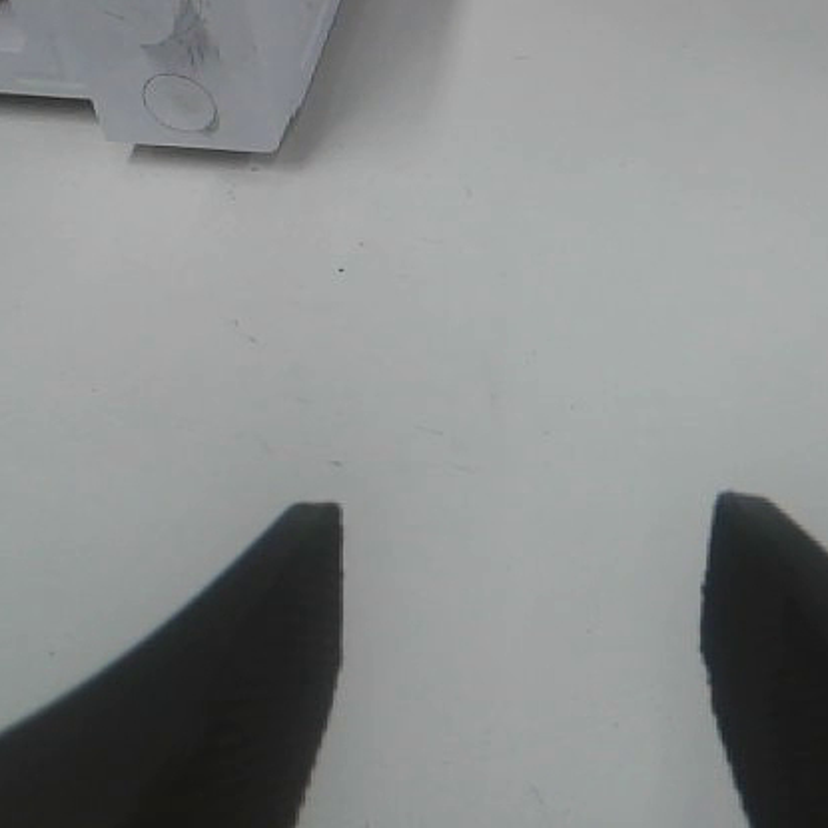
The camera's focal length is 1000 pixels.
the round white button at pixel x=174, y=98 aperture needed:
4 centimetres.
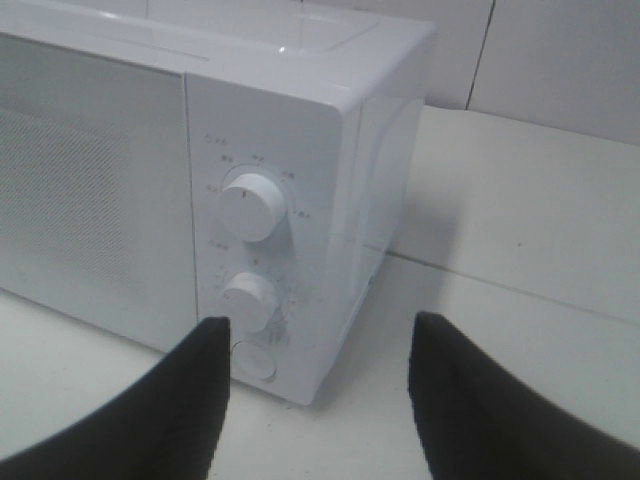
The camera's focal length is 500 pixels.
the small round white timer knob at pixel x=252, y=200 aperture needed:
4 centimetres.
